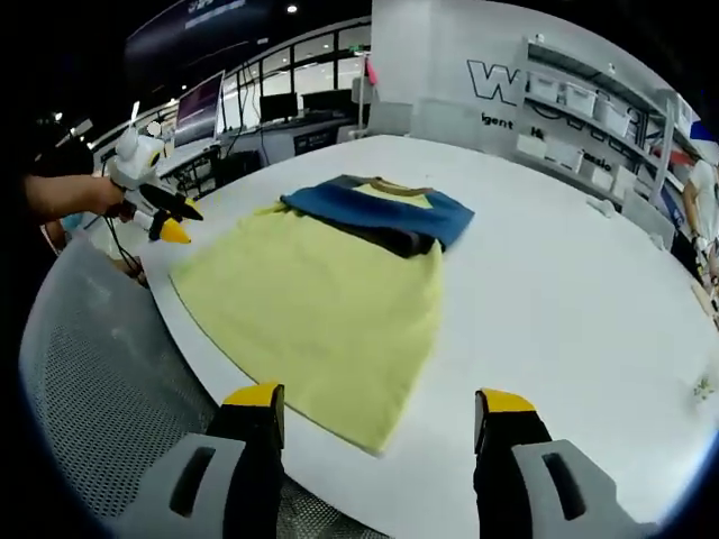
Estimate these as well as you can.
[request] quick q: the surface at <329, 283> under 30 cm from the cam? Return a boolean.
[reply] true
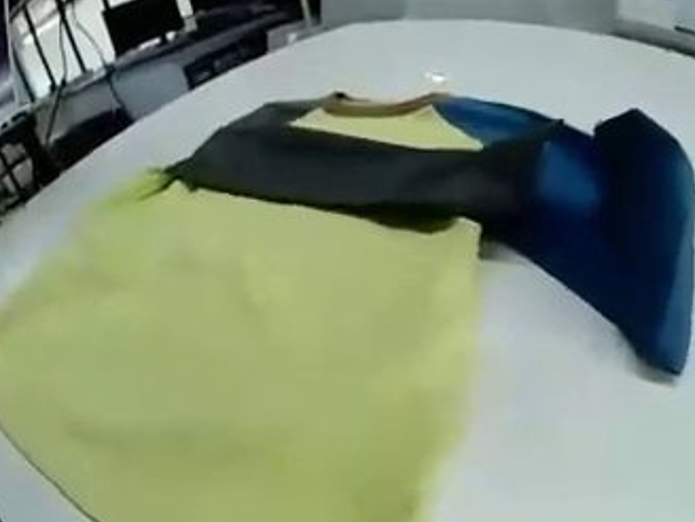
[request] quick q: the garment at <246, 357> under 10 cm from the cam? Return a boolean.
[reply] false
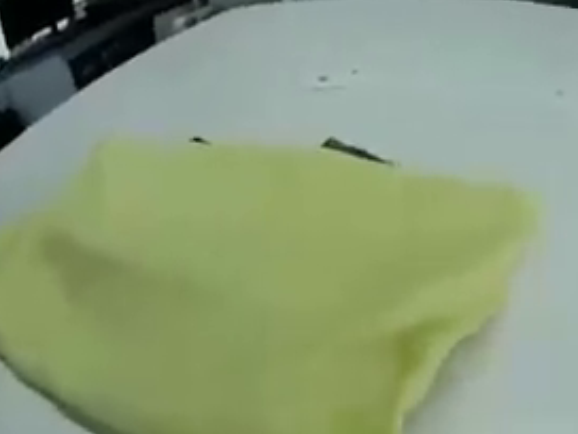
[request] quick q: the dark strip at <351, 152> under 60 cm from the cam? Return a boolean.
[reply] true
